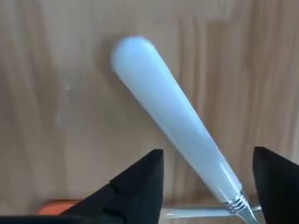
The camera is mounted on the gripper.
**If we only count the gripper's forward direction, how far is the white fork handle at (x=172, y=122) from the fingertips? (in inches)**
0.4 in.

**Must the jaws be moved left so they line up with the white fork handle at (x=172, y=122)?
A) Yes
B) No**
A)

